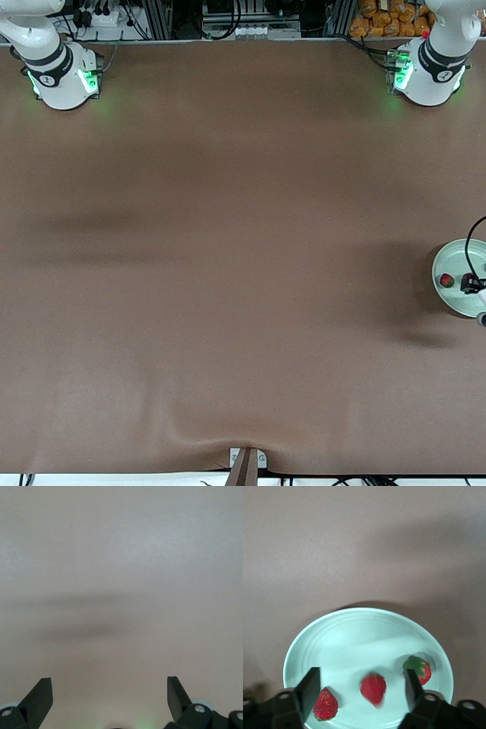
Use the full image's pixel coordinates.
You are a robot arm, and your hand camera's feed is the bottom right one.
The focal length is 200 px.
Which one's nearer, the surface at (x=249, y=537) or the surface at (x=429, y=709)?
surface at (x=429, y=709)
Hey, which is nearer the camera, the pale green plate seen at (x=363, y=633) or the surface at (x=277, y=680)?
pale green plate seen at (x=363, y=633)
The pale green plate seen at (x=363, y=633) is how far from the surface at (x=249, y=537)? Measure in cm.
16.5
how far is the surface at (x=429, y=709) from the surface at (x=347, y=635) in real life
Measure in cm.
14.4
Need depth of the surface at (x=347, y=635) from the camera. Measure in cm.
23.1
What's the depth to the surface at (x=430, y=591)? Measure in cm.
21.3
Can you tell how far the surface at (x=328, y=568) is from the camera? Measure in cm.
22.1
